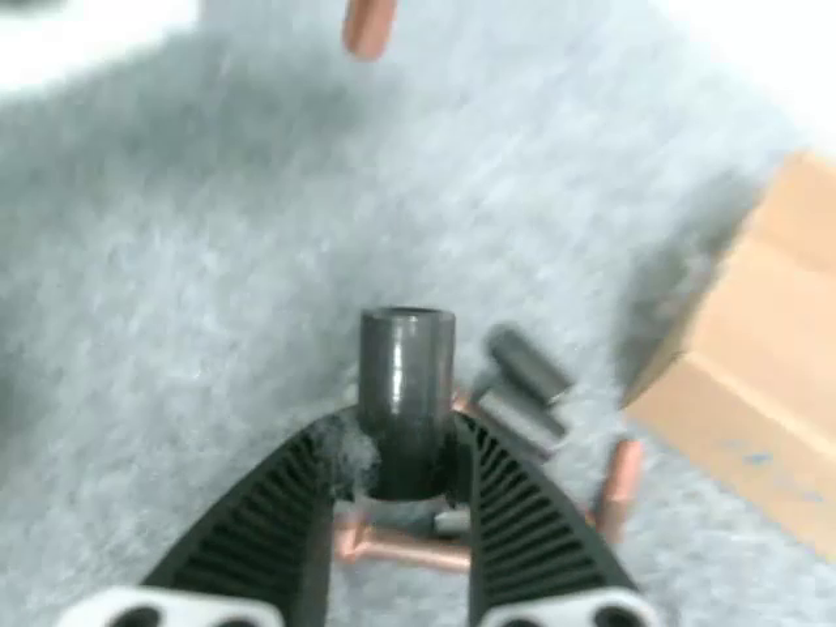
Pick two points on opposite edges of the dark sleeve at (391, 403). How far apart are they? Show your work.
True span ≈ 1.8 cm
Opposite edges: (358, 403), (450, 404)
Apparent span = √((450 − 358)² + (404 − 403)²) = 92 px
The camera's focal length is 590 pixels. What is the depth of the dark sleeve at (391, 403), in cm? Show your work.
Depth = focal length × true span / apparent span = 590 × 1.8 / 92 = 11.5 cm
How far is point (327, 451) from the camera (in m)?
0.108
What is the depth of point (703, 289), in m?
0.246
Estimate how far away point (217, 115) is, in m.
0.300
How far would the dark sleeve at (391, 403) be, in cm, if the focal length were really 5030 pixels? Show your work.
Depth = focal length × true span / apparent span = 5030 × 1.8 / 92 = 98.4 cm
